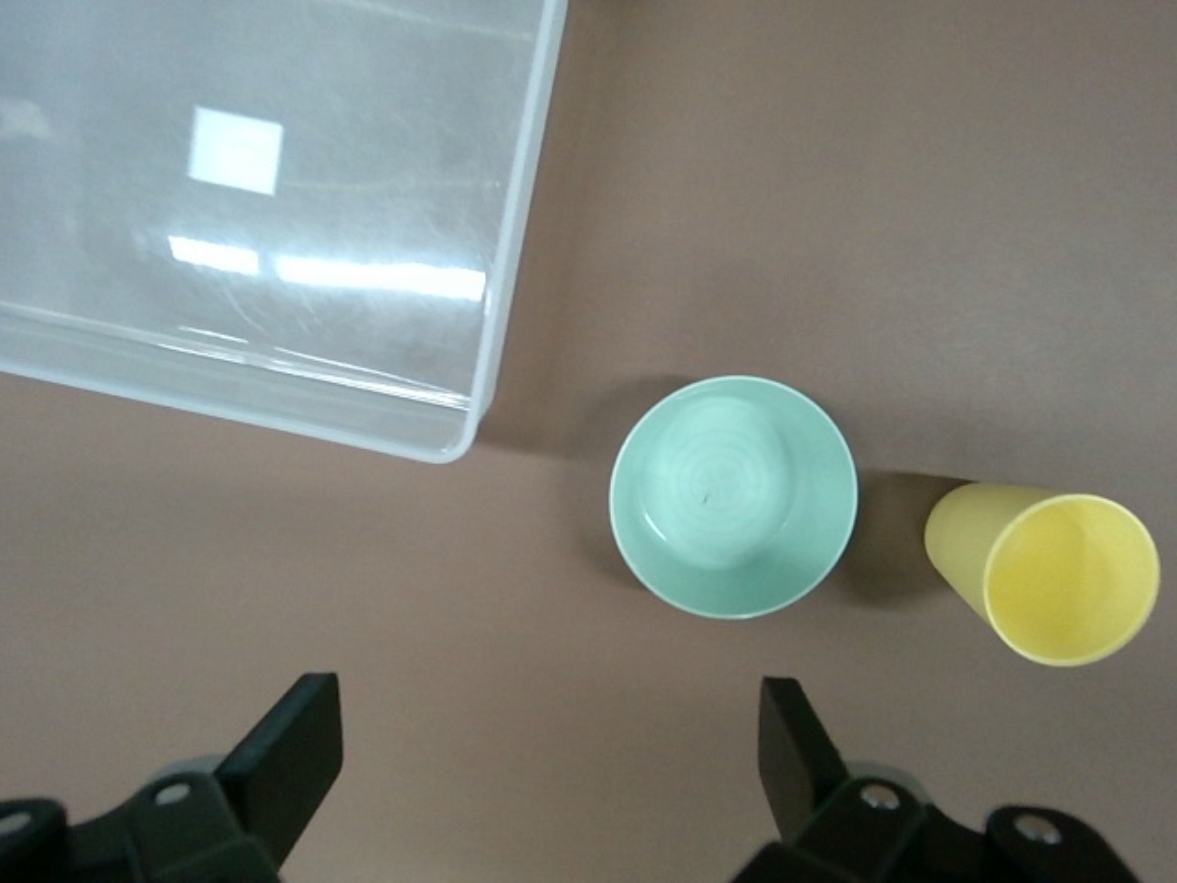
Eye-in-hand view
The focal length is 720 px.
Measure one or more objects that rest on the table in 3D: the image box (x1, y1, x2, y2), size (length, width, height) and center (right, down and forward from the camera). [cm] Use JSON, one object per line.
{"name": "yellow cup", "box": [925, 484, 1160, 666], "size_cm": [7.6, 7.6, 7.6], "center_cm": [21.3, 5.8, 34.4]}
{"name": "mint green bowl", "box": [611, 375, 857, 618], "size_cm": [11.7, 11.6, 3.5], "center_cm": [7.2, 2.6, 36.4]}

